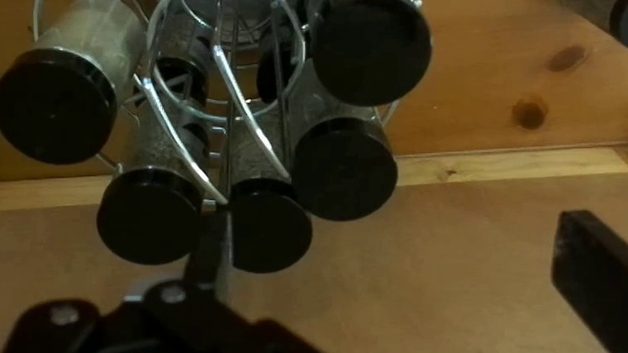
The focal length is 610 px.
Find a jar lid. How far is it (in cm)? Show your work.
Location: (52, 96)
Endpoints: (0, 78), (109, 133)
Apparent size = sqrt((109 - 0)^2 + (133 - 78)^2) = 122 px
Actual size: about 4.2 cm
Depth = focal length * actual size / apparent size = 610 * 4.2 / 122 = 21.0 cm
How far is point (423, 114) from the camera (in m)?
0.487
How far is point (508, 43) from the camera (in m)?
0.460
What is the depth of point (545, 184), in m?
0.467
